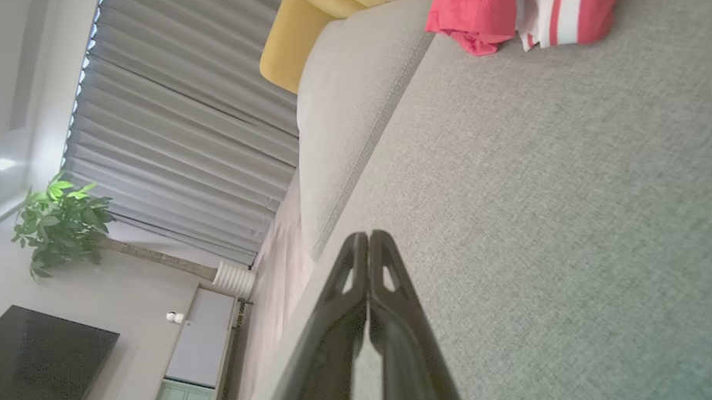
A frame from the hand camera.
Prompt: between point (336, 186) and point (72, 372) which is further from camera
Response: Looks like point (72, 372).

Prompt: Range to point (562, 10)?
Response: Roughly 0.6 ft.

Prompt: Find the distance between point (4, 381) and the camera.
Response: The depth is 6.8 ft.

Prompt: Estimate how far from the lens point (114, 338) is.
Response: 8.7 ft from the camera.

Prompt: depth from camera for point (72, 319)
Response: Around 9.0 ft.

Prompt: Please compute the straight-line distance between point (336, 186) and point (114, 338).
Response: About 9.1 ft, straight-line.

